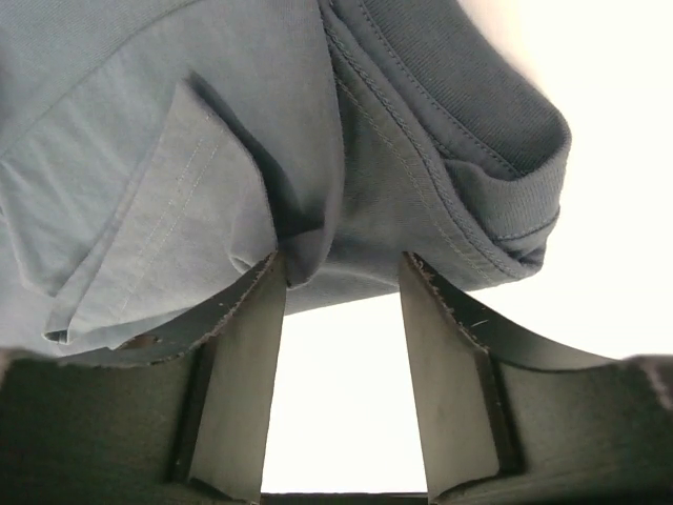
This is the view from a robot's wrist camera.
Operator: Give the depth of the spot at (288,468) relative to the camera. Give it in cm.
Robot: approximately 26.7 cm
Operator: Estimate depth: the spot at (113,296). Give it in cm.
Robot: approximately 22.1 cm
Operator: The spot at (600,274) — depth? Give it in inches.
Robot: approximately 6.2 in
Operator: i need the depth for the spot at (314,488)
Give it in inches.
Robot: approximately 10.5 in
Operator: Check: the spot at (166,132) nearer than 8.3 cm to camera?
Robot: no
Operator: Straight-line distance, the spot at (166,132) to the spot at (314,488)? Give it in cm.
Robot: approximately 25.1 cm
